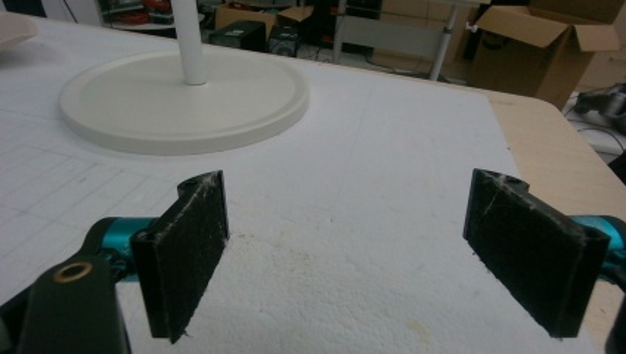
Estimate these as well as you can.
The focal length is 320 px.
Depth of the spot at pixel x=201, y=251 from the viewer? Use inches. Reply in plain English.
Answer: The spot at pixel x=201, y=251 lies at roughly 3.1 inches from the camera.
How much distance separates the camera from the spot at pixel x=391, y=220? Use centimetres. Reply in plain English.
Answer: The camera sees the spot at pixel x=391, y=220 at a depth of 18.1 centimetres.
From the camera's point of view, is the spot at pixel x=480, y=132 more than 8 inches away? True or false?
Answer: True
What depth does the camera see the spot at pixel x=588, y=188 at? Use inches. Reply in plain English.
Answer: From the lens, the spot at pixel x=588, y=188 is about 10.0 inches away.
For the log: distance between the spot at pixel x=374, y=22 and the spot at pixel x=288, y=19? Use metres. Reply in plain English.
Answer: Taking depth into account, the spot at pixel x=374, y=22 and the spot at pixel x=288, y=19 are 0.819 metres apart.
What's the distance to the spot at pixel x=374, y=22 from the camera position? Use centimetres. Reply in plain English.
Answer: The spot at pixel x=374, y=22 sits 178.2 centimetres from the camera.
